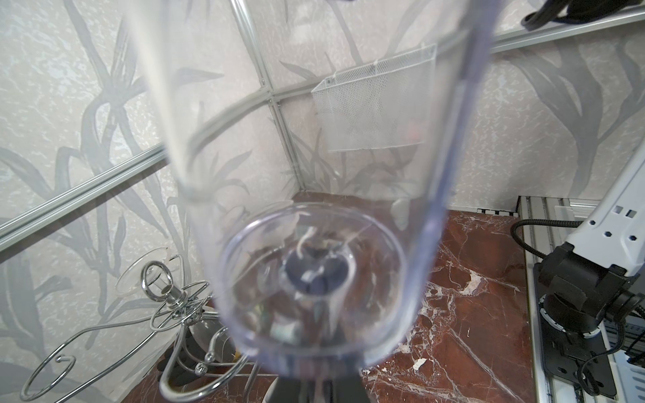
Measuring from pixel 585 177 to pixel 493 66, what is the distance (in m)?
0.323

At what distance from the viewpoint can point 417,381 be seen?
0.379 meters

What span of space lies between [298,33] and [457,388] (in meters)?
0.812

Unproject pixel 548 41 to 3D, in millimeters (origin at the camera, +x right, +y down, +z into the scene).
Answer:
(430, -283, 427)

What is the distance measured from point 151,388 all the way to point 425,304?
62.9 cm

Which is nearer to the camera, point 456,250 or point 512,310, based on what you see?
point 512,310

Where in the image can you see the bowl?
[313,175]

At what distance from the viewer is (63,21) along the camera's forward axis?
16.69 inches

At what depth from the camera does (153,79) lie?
0.521 metres

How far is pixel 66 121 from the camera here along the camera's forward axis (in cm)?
43.7

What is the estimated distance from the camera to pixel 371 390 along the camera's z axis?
38.8 centimetres

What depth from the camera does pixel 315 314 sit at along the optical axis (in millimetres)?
106

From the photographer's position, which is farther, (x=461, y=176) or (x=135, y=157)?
(x=461, y=176)

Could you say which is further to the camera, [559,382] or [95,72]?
[95,72]

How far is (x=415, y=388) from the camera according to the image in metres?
0.373

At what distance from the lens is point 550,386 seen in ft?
1.097

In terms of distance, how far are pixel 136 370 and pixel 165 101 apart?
0.619m

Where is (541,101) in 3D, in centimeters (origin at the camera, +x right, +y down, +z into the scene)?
(46.9, -19.8, 48.0)
